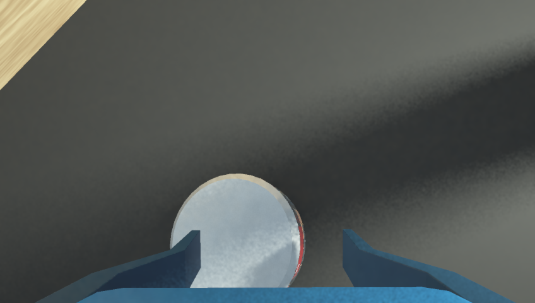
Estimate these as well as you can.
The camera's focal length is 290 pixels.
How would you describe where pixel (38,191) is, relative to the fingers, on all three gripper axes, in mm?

left by 214 / up by 5 / forward by 122

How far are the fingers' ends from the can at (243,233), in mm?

37

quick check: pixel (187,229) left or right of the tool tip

left

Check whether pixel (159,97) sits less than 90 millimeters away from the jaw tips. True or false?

False.

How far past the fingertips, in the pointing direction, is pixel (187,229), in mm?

42

